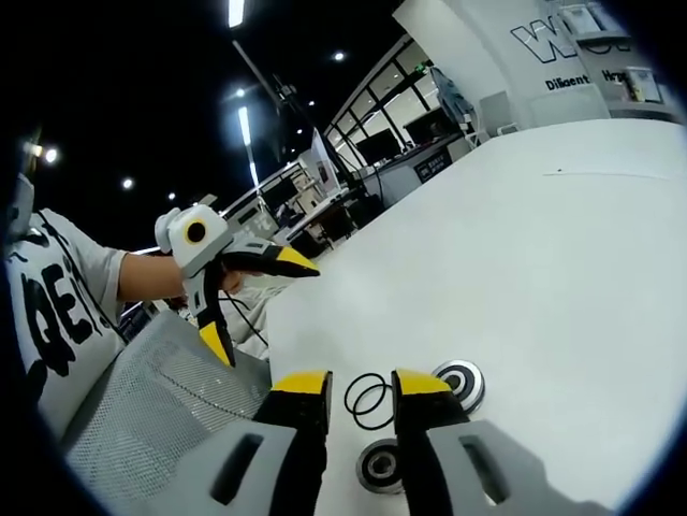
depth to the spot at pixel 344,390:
20.0 cm.
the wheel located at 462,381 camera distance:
12.4 cm.
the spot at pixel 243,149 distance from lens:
331.5 cm.
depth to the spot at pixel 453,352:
17.0 cm.
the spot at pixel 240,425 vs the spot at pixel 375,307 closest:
The spot at pixel 240,425.
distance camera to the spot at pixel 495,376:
12.6 cm.
